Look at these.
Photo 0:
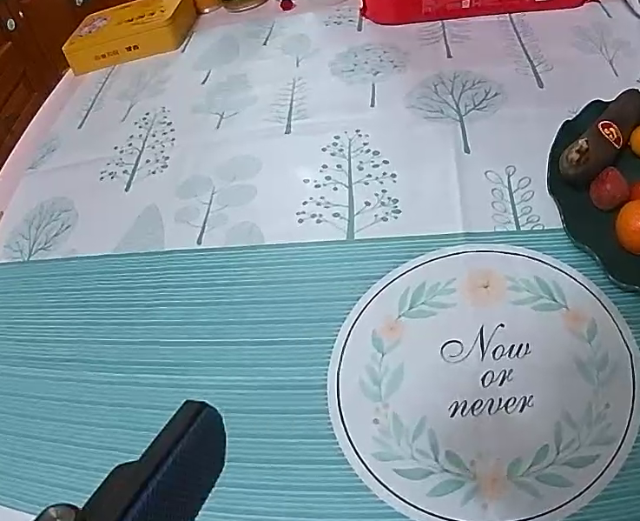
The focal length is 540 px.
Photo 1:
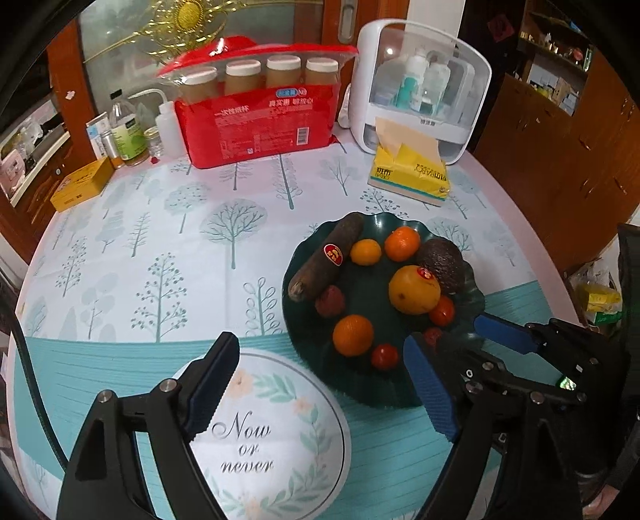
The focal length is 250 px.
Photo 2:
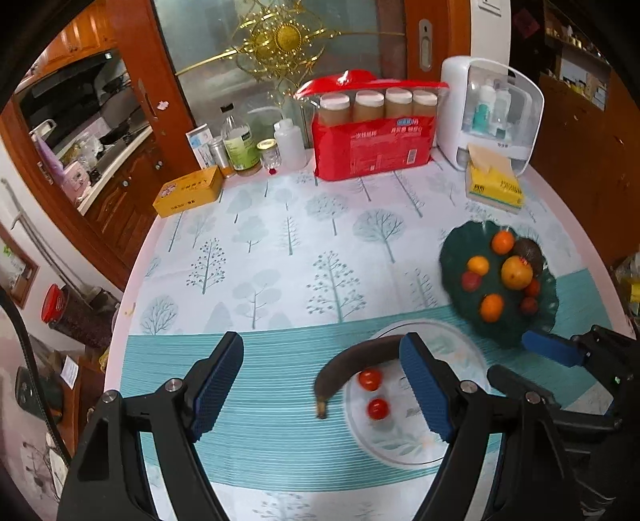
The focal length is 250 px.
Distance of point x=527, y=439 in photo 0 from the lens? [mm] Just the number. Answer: 287
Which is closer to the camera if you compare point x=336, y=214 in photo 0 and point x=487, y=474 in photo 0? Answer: point x=487, y=474 in photo 0
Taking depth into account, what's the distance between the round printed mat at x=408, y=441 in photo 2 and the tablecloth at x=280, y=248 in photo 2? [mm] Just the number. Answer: 356
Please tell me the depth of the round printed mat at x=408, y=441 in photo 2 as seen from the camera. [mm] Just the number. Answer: 231
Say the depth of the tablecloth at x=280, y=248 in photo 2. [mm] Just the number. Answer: 423
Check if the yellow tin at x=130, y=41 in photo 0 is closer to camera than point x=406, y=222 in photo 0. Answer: No.
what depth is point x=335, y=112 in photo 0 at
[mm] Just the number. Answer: 501
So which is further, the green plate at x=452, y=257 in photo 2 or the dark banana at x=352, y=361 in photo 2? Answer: green plate
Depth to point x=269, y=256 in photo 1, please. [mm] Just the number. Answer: 301
